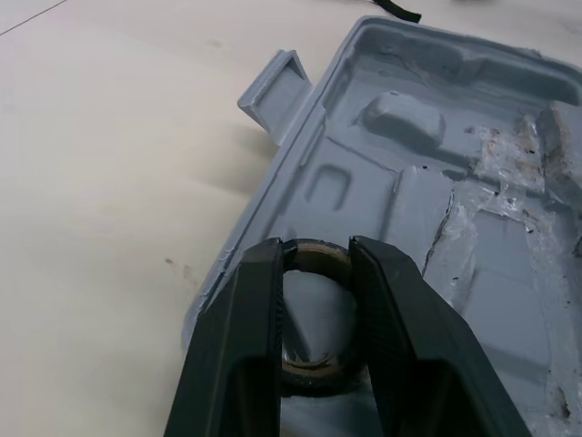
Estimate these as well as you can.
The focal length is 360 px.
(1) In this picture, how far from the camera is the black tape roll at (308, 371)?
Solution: 8.4 cm
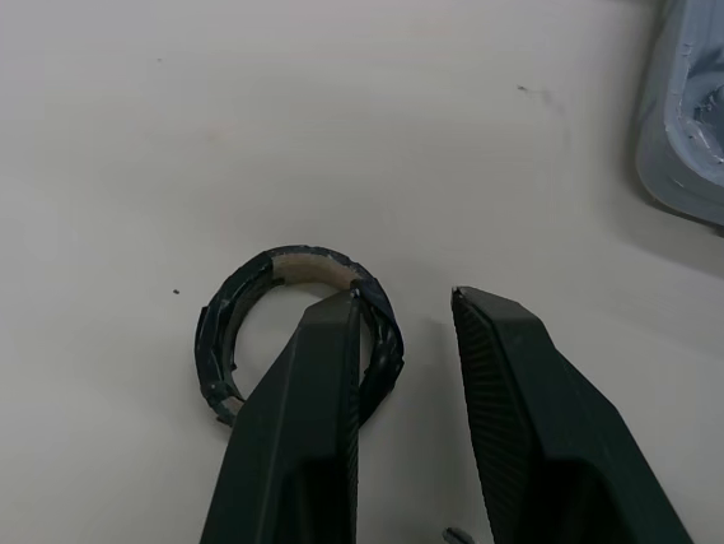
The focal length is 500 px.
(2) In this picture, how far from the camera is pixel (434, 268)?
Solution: 11.1 cm
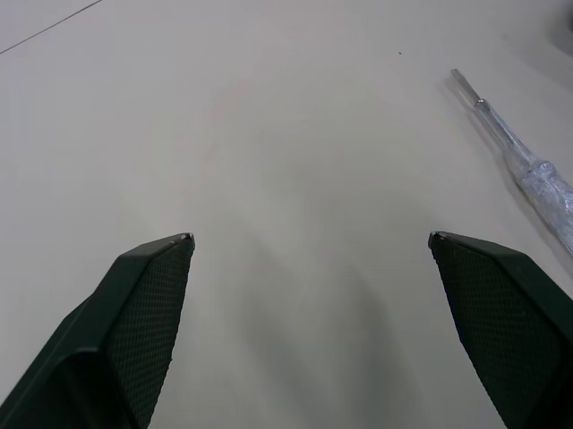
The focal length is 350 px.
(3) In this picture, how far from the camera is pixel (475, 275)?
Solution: 7.8 cm
